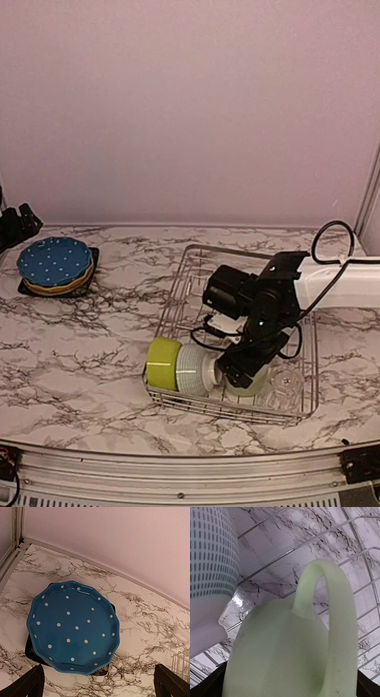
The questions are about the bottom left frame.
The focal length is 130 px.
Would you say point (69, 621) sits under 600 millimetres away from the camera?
yes
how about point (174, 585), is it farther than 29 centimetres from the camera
yes
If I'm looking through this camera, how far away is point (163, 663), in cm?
approximately 38.2 centimetres
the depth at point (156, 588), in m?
approximately 0.534 metres
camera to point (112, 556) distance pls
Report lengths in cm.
approximately 44.1 centimetres
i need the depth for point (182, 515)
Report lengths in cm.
approximately 26.2 centimetres
